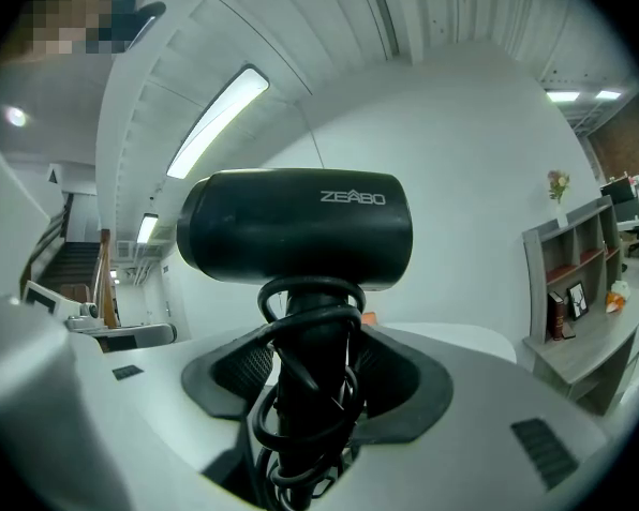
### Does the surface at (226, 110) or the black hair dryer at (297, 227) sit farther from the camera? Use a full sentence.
Between the surface at (226, 110) and the black hair dryer at (297, 227), the greater distance from the camera belongs to the surface at (226, 110).

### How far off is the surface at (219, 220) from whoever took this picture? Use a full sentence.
The surface at (219, 220) sits 3.1 inches from the camera.

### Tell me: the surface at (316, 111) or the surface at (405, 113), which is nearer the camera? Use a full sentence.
In the depth comparison of the surface at (316, 111) and the surface at (405, 113), the closer one is the surface at (405, 113).

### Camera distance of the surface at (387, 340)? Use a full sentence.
From the viewpoint of this photo, the surface at (387, 340) is 3.0 inches away.

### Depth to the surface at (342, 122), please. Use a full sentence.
In camera coordinates, the surface at (342, 122) has a depth of 37.0 inches.

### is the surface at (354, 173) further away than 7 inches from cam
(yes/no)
No

